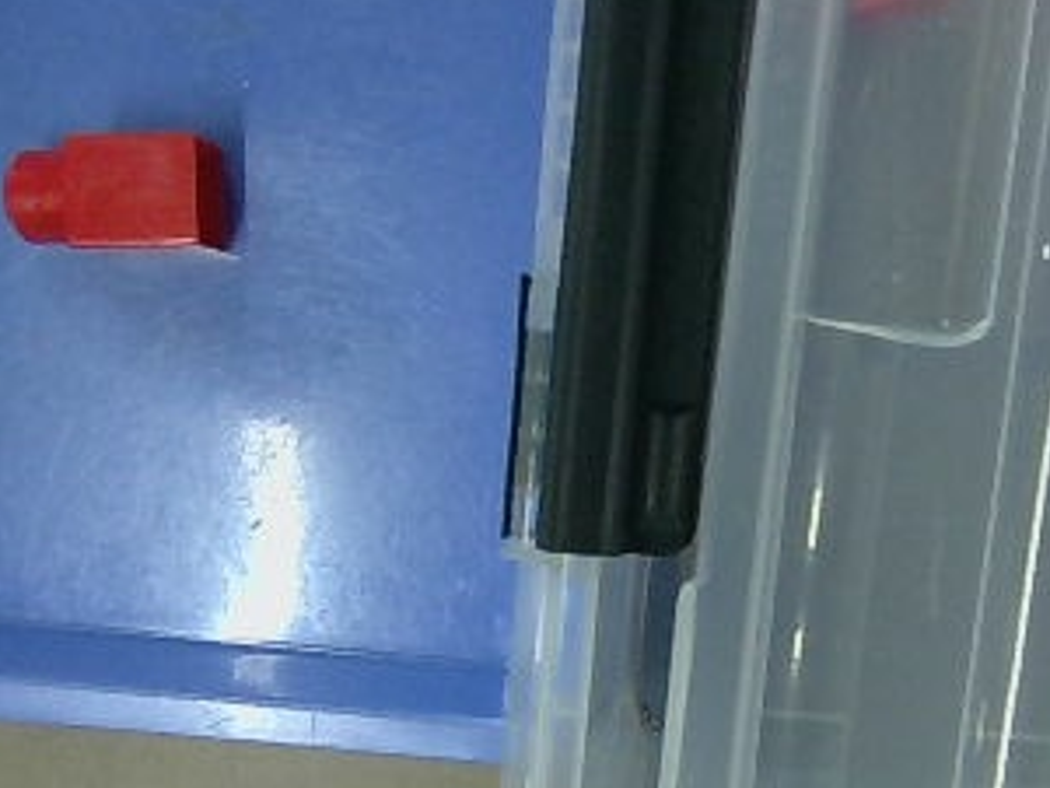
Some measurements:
The real-world width of the red block at (141, 187) is close to three centimetres.
The span of the red block at (141, 187) along its longest direction is six centimetres.
